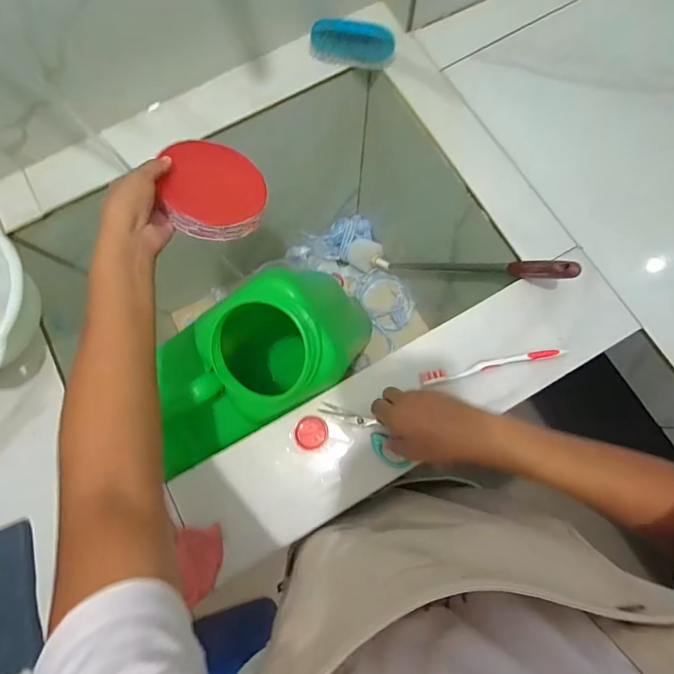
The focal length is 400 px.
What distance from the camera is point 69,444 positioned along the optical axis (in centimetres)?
29.1

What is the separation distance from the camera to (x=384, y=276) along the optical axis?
0.97 meters

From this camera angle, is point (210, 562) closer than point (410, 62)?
Yes

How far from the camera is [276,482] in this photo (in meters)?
0.47

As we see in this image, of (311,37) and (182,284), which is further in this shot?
(182,284)

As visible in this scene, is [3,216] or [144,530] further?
[3,216]

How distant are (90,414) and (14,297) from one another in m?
0.25

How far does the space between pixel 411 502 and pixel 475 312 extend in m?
0.24

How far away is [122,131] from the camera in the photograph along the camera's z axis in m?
0.59

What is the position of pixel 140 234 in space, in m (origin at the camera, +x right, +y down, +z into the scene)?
(-0.180, -0.094, 0.366)

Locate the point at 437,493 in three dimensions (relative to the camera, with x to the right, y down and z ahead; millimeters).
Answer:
(123, 192, 490)

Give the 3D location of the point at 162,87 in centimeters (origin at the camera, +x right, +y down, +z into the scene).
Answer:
(-25.3, -36.3, 58.0)

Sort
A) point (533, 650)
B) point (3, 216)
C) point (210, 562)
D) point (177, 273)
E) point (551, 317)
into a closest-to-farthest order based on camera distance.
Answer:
point (533, 650), point (210, 562), point (551, 317), point (3, 216), point (177, 273)

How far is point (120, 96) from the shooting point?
1.849 ft

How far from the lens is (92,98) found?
21.51 inches

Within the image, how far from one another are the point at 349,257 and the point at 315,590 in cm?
76.1

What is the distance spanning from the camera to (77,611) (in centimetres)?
21.1

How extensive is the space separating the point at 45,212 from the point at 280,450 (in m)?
0.47

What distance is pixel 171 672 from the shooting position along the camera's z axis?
19.4 cm

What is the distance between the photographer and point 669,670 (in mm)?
179

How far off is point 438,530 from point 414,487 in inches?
7.99

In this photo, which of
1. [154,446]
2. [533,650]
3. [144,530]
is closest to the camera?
[533,650]

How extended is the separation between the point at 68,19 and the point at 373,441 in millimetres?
601
